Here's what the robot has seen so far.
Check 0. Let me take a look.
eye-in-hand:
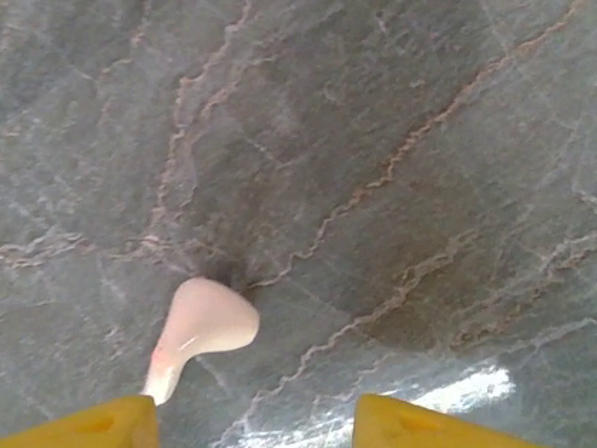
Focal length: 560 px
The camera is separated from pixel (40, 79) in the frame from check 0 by 9.7 cm.
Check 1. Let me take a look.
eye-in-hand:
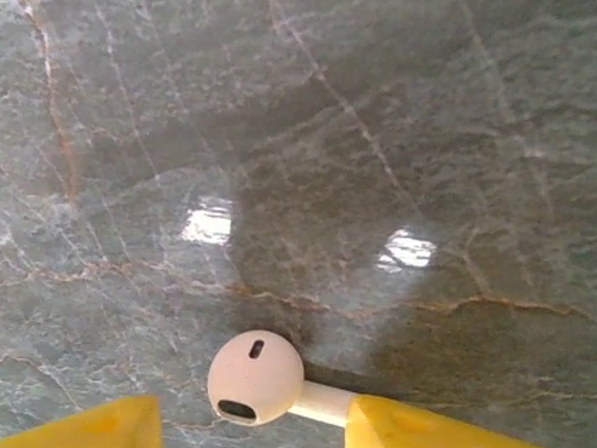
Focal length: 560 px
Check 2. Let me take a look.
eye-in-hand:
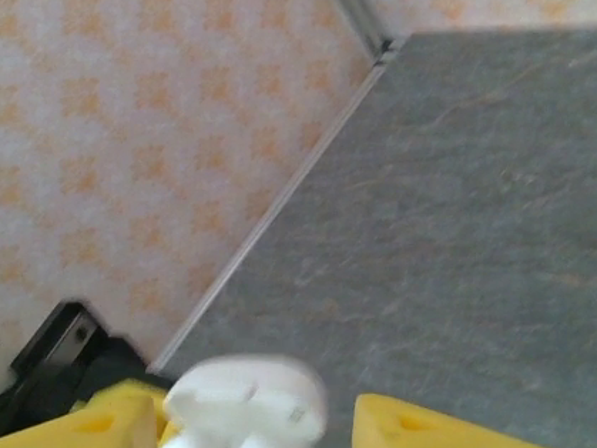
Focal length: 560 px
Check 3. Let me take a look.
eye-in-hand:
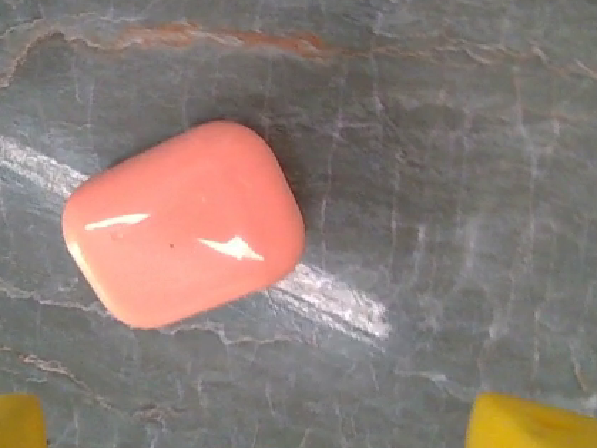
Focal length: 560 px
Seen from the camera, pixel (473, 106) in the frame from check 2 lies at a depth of 69.2 cm.
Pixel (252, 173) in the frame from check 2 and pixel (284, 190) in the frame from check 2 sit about 6.4 cm from each other.
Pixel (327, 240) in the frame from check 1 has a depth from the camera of 8.4 cm.
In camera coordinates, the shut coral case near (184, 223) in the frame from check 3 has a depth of 13.6 cm.
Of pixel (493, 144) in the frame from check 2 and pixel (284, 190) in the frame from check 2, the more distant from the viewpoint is pixel (284, 190) in the frame from check 2.
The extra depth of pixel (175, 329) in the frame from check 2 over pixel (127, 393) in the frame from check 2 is 65.0 cm.
